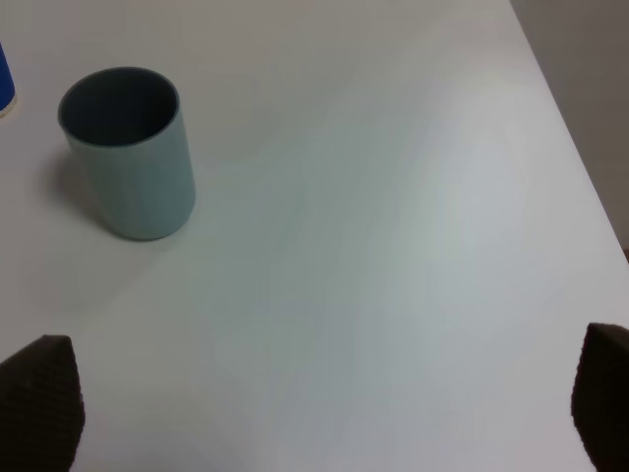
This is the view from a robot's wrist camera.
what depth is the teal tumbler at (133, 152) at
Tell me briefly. 31.3 cm.
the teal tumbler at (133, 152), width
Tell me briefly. Around 6.2 cm across.
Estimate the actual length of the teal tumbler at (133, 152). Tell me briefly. Approximately 10.9 cm.
